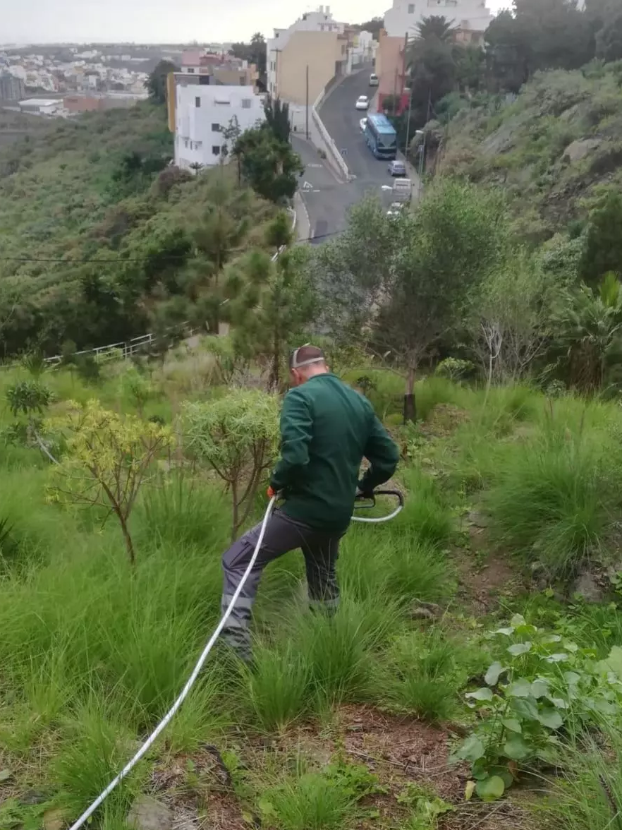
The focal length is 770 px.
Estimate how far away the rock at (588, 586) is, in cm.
435.5
